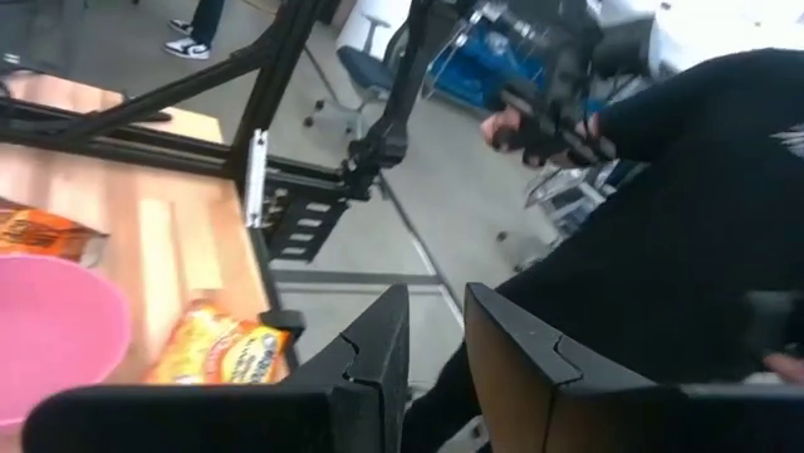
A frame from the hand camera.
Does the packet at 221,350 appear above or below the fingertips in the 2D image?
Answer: The packet at 221,350 appears below the fingertips in the 2D image.
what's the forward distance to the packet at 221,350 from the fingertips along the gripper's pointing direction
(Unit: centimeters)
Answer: Something like 25.5 centimeters.
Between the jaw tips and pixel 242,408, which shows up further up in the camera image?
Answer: The jaw tips are further up in the camera image.
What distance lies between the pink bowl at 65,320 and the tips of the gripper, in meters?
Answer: Around 0.420 meters to the pink bowl at 65,320.
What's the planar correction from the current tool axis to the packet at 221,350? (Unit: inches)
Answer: It's 7.9 inches left and 8.1 inches down.
